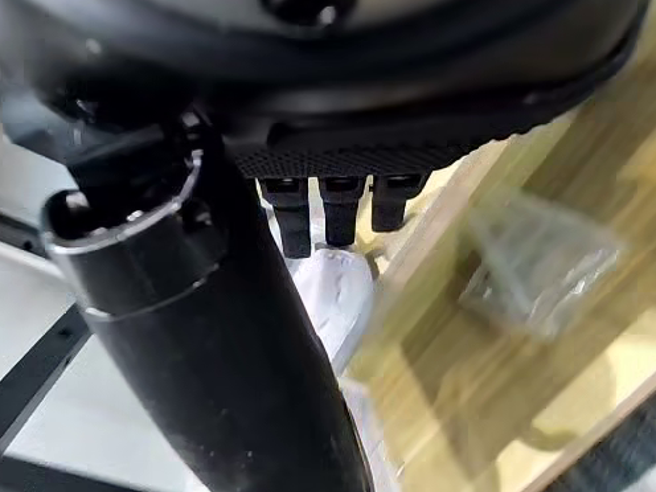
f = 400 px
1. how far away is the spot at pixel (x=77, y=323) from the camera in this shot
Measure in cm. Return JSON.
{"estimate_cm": 38.9}
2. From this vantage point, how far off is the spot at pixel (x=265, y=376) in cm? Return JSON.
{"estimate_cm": 7.3}
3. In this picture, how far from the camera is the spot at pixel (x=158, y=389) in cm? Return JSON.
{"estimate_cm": 6.9}
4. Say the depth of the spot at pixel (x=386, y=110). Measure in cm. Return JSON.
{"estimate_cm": 5.5}
